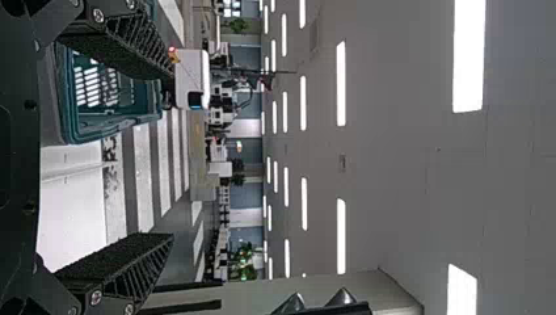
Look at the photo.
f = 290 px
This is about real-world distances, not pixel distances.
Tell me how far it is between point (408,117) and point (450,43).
0.76 meters.
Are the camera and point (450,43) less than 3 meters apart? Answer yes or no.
Yes.
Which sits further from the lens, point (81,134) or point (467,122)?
Point (467,122).
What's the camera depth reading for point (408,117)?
2.73 meters.
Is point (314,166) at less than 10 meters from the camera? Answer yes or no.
Yes.
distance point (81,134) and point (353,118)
3.96 meters.
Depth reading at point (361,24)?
3.69 meters.
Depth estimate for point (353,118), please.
3.99 meters.
